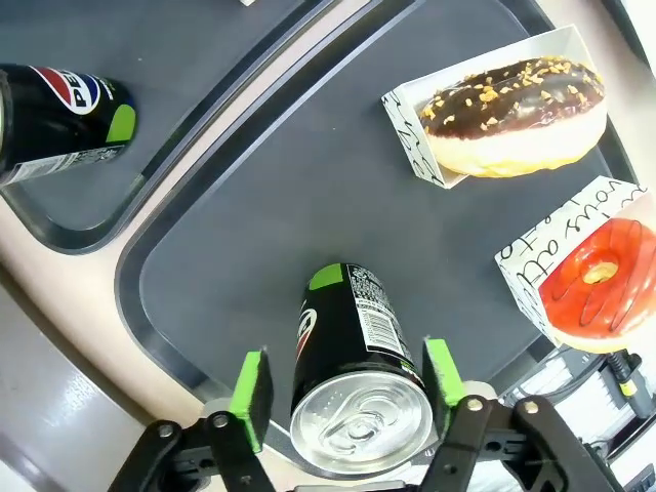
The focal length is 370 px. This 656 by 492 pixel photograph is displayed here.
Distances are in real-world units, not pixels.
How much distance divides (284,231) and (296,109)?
7.2cm

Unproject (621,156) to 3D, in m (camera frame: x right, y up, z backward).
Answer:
(0.212, 0.068, -0.202)

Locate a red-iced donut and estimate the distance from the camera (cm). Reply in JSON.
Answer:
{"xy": [595, 283], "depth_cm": 16.8}

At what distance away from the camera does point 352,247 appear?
224 mm

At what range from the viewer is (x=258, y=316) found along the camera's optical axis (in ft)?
0.774

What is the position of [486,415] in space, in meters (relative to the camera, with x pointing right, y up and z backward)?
(0.043, -0.044, -0.088)

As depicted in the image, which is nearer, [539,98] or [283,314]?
[539,98]

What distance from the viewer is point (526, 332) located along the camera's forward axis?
25.0 cm

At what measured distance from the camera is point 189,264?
224 millimetres

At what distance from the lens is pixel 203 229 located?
217 mm

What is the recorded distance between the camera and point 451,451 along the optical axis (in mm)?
76

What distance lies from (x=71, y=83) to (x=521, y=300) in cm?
28.3

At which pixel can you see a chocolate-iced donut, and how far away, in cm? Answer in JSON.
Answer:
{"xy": [514, 103], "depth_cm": 12.0}

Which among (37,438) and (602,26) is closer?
(602,26)

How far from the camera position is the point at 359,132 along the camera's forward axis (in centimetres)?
20.3

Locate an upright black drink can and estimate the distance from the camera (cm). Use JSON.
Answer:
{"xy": [354, 378], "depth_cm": 10.8}

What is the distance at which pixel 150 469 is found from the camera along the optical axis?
0.246 feet

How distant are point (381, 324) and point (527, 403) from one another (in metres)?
0.066

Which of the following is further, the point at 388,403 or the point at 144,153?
the point at 144,153

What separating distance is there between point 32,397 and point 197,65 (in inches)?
13.20
